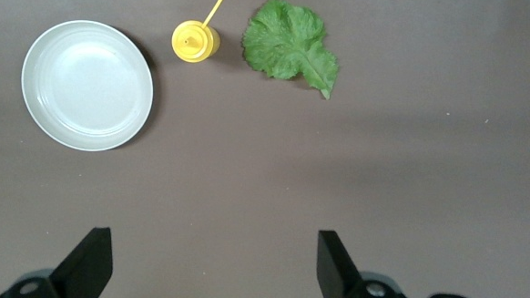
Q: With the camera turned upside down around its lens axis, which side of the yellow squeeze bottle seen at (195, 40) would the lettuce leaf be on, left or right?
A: Left
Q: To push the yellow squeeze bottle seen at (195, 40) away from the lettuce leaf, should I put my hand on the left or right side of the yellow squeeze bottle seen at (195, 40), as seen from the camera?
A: Right
